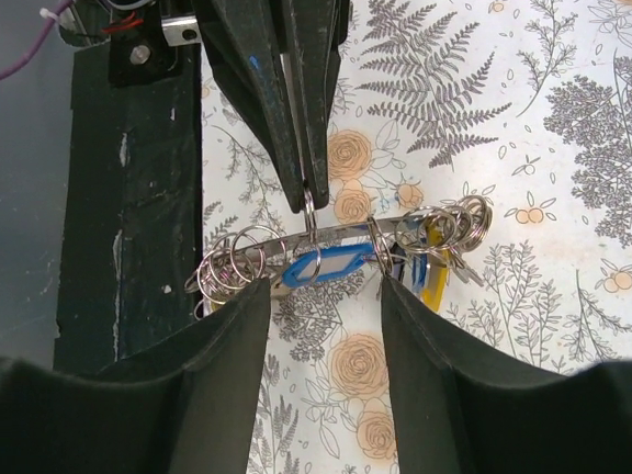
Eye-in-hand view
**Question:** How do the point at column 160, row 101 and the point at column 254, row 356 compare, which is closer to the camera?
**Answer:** The point at column 254, row 356

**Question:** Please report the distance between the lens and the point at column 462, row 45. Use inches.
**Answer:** 12.2 inches

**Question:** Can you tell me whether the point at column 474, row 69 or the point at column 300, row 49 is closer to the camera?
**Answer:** The point at column 300, row 49

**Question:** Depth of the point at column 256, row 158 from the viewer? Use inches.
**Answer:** 13.0 inches

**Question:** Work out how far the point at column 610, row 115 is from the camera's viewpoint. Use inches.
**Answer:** 10.7 inches

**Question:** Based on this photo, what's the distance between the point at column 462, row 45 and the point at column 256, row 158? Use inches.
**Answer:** 6.9 inches

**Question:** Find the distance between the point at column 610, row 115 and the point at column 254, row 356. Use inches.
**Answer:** 11.2 inches

